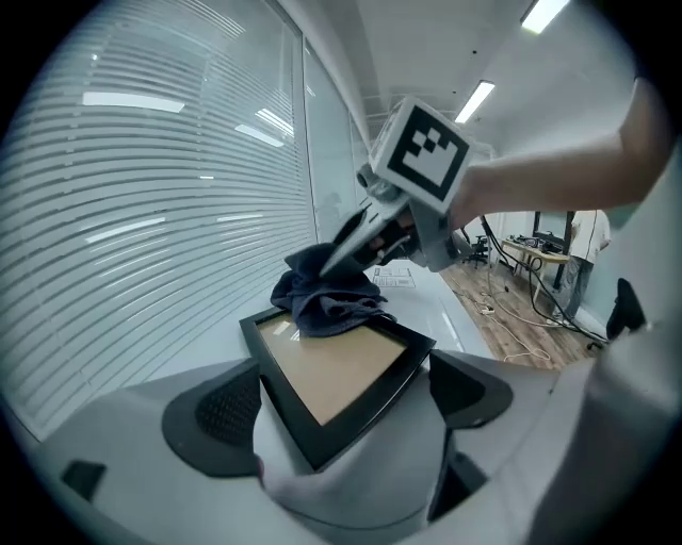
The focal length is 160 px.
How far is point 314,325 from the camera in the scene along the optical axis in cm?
15.0

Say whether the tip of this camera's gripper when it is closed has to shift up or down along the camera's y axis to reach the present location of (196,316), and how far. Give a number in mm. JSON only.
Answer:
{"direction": "down", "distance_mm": 43}

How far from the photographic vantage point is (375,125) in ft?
6.668

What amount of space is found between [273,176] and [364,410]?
635 millimetres

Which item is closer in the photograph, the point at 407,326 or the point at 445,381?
the point at 445,381

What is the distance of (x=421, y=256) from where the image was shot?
0.519 ft

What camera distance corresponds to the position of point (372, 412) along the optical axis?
0.218 feet

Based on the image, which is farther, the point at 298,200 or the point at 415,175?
the point at 298,200

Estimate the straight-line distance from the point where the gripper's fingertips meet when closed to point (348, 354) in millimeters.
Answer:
7

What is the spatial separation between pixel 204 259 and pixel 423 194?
423mm

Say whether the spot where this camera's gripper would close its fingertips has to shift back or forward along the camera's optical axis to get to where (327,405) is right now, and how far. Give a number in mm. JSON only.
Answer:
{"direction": "back", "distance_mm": 36}

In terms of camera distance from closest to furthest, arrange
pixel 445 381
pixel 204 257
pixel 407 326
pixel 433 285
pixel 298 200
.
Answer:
pixel 445 381 < pixel 407 326 < pixel 433 285 < pixel 204 257 < pixel 298 200

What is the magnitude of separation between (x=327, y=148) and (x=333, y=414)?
45.38 inches

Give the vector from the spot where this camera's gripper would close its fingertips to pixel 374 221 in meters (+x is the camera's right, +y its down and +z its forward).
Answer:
(0.020, -0.097, 0.023)

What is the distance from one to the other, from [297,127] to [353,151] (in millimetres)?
1015

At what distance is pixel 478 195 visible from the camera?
0.116 meters

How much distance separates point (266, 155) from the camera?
0.438 m

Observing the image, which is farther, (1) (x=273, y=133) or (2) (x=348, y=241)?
(1) (x=273, y=133)

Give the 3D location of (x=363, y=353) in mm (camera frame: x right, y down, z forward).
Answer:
(16, 60, 110)

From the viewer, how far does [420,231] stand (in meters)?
0.117

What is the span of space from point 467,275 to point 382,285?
2.661 m

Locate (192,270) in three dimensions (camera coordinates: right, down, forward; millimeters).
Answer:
(-324, -4, 273)

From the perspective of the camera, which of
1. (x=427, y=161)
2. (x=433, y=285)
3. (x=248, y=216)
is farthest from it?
(x=248, y=216)

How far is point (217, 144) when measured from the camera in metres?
0.277

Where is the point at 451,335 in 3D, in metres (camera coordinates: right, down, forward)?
(0.105, 0.061, 0.131)

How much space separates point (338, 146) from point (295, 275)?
49.08 inches

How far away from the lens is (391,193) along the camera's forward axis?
0.115m
